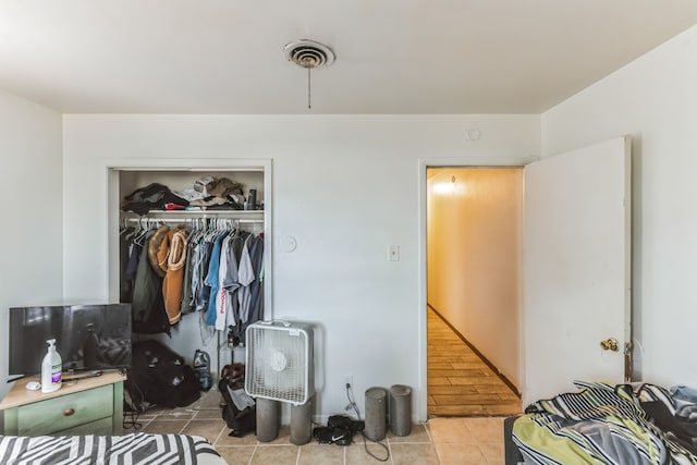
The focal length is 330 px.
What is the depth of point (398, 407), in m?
2.314
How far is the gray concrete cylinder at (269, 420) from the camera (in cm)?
230.1
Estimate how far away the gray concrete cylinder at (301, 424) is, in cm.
225.6
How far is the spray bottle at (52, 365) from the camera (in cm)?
187.6
